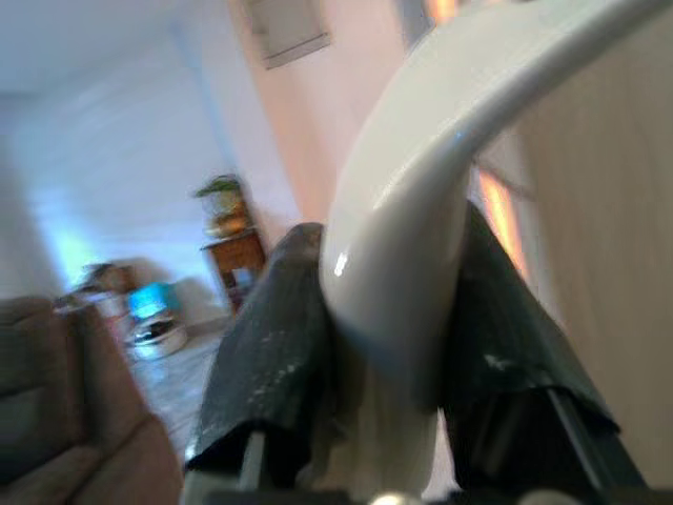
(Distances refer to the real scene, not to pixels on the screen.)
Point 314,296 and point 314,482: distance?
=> roughly 4.3cm
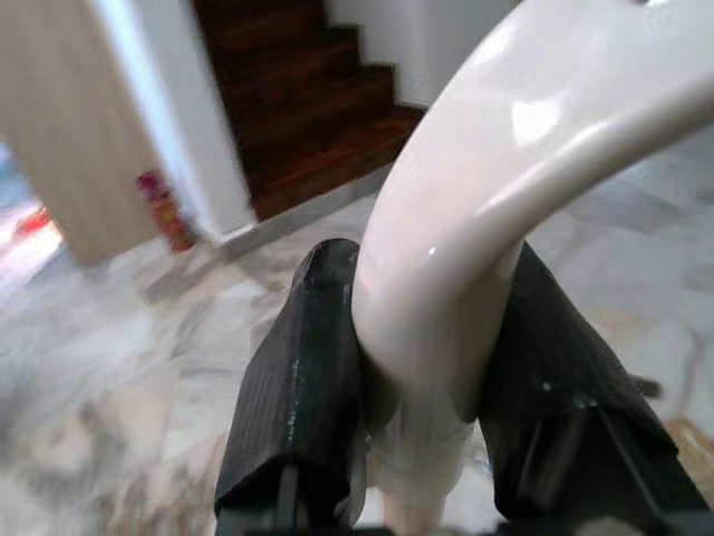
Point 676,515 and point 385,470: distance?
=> roughly 6.2cm
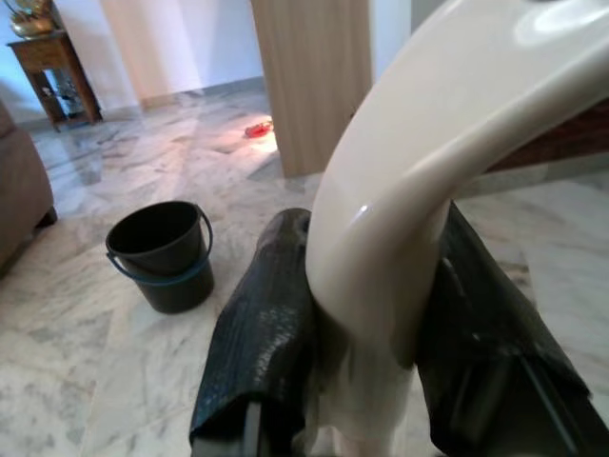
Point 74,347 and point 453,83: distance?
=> roughly 136.9cm
